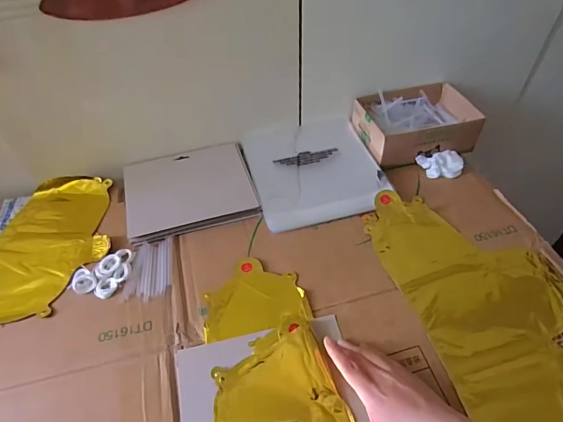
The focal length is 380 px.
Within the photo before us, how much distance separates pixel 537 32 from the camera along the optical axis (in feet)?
2.25

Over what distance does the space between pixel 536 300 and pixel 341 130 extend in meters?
0.40

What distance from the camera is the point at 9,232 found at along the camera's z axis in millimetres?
589

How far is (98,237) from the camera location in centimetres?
56.4

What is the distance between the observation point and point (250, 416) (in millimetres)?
395

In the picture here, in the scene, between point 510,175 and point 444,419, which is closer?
point 444,419

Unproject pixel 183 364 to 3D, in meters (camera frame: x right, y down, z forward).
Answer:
(-0.113, 0.177, 0.441)

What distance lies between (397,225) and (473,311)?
0.15 m

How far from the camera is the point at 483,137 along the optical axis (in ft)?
4.13

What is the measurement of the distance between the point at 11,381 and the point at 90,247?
18.7cm

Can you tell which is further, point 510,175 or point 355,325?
point 510,175

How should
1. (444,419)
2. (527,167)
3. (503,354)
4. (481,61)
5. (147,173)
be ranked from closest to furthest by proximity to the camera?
(444,419)
(503,354)
(147,173)
(481,61)
(527,167)

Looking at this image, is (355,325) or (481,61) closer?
(355,325)

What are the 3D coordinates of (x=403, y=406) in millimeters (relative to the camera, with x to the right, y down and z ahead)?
(116, 185, 363)

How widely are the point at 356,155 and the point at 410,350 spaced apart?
0.33 m

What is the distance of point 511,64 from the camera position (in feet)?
2.38

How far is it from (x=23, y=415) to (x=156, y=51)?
541 millimetres

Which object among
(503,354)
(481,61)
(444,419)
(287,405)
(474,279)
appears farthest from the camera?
(481,61)

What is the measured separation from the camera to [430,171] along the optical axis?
63.4cm

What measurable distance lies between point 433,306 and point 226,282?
264mm

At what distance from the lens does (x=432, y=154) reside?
2.107 feet

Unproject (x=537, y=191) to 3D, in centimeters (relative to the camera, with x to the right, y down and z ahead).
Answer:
(82.4, -6.3, 123.3)

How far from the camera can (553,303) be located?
1.571 ft
